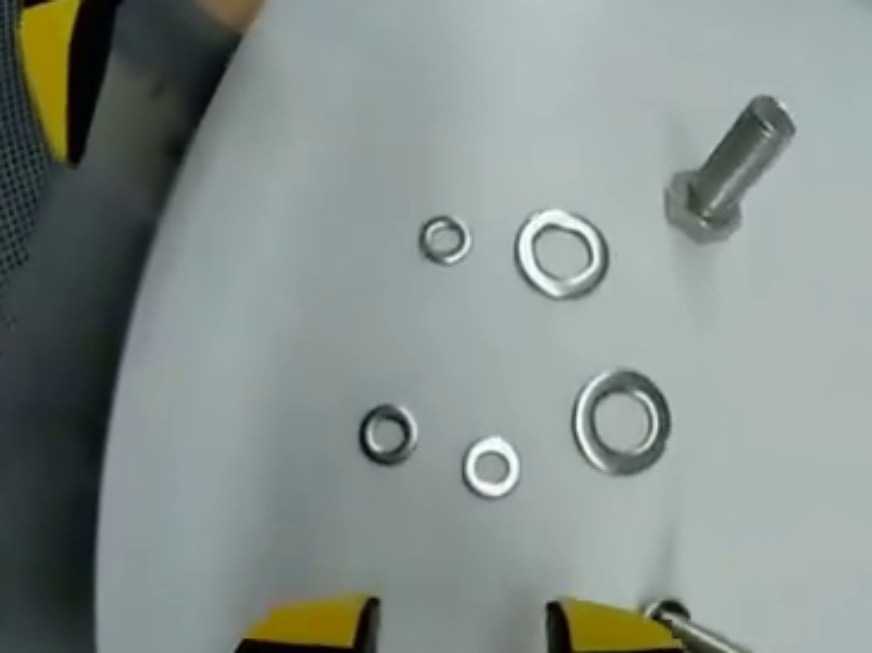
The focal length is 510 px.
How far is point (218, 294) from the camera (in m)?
0.178
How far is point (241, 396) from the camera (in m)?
0.170
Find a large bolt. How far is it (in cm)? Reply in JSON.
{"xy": [701, 198], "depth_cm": 16.7}
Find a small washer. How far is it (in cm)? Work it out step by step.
Location: (489, 444)
Endpoints: (490, 437), (490, 496)
Apparent span = 496 − 437 = 59 px
Actual span ≈ 2.0 cm
Depth = focal length × actual span / apparent span = 510 × 2.0 / 59 = 17.3 cm
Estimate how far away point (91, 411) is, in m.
0.176
